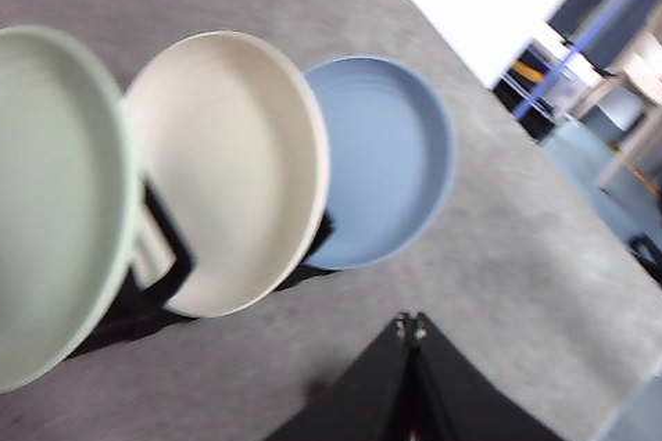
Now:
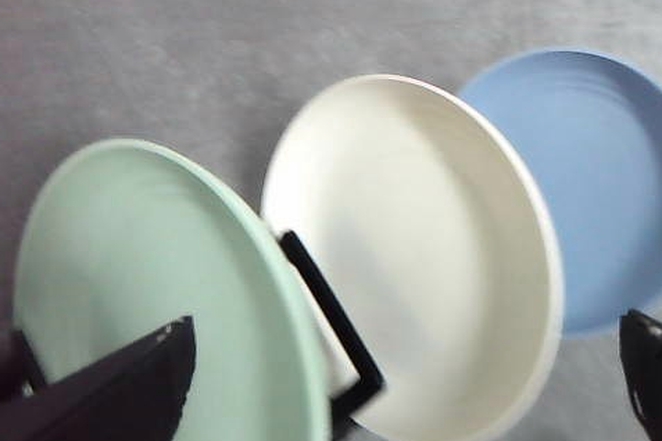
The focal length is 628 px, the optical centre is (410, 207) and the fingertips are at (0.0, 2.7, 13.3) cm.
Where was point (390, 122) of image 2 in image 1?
[219, 73]
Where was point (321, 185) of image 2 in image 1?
[163, 124]
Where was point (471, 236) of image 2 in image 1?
[272, 159]
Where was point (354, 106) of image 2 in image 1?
[193, 58]
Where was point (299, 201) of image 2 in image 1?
[144, 137]
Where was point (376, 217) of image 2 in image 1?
[205, 147]
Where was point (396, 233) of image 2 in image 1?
[219, 159]
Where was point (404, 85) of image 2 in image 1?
[232, 40]
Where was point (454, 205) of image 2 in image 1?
[262, 137]
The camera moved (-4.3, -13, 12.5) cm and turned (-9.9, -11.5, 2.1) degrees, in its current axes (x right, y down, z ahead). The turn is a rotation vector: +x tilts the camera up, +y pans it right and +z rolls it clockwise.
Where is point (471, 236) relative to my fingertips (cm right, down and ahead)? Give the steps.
Match in image 1: (272, 159)
Lens distortion: small
With the camera's turn undone = (272, 159) rotated by (9.9, 11.5, -2.1) degrees = (395, 52)
Shift in y = 52 - 236 = -184 px
Pixels from centre = 52 - 207 = -155 px
Depth = (focal length * move down - pixels from centre * move ahead) / shift = (628 * (-13) - (-155) * 12.5) / (-184) = (-8164 - (-1937.5)) / (-184) = -6226.5 / (-184) = 33.8 cm
Right of the camera = (x - centre x) * depth / focal length = (471 - 410) * 33.8 / 628 = 3.3 cm
Down from the camera = (y - centre y) * depth / focal length = (236 - 207) * 33.8 / 628 = 1.6 cm
Offset = (right, down, depth) - fingertips = (3.3, 1.6, 33.8) - (0.0, 2.7, 13.3) = (3.3, -1.1, 20.5) cm
Between the fingers? no
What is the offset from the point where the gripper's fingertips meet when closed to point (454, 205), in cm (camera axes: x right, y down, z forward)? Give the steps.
Match in image 1: (262, 137)
Lens distortion: small
With the camera's turn undone = (262, 137) rotated by (9.9, 11.5, -2.1) degrees = (384, 30)
Shift in y = 30 - 205 = -175 px
Pixels from centre = 30 - 207 = -177 px
Depth = (focal length * move down - pixels from centre * move ahead) / shift = (628 * (-13) - (-177) * 12.5) / (-175) = (-8164 - (-2212.5)) / (-175) = -5951.5 / (-175) = 34.0 cm
Right of the camera = (x - centre x) * depth / focal length = (454 - 410) * 34.0 / 628 = 2.4 cm
Down from the camera = (y - centre y) * depth / focal length = (205 - 207) * 34.0 / 628 = -0.1 cm
Offset = (right, down, depth) - fingertips = (2.4, -0.1, 34.0) - (0.0, 2.7, 13.3) = (2.4, -2.8, 20.7) cm
Between the fingers? no
